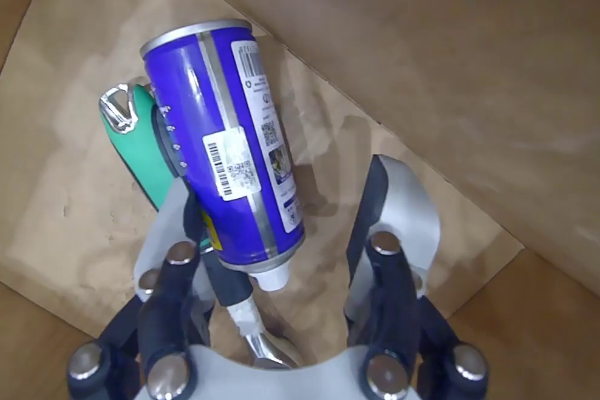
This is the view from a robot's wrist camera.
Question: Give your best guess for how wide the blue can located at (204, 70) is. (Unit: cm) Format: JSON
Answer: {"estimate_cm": 4.2}

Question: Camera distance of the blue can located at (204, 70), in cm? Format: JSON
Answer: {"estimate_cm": 10.3}

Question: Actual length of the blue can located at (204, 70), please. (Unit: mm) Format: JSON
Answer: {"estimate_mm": 116}

